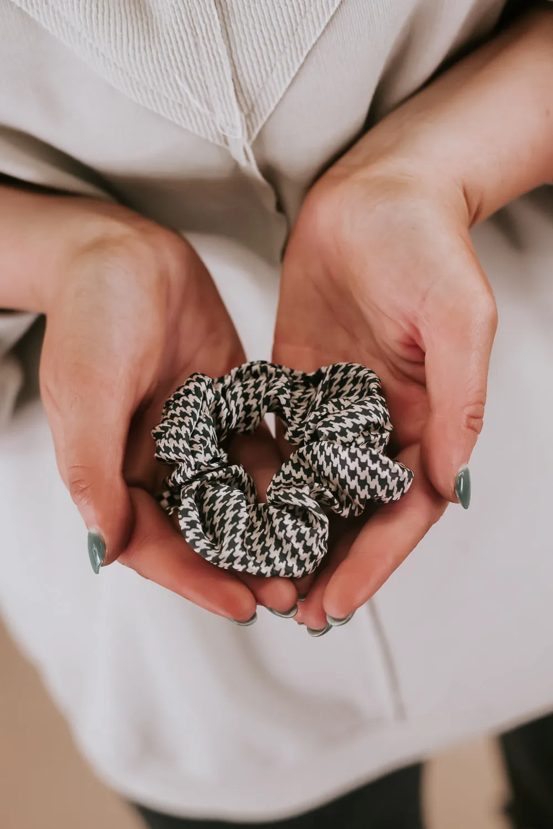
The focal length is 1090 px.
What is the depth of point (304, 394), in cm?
46.7
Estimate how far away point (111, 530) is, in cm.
39.9
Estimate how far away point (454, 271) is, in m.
0.418
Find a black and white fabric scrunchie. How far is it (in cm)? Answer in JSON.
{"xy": [302, 481], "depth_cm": 42.6}
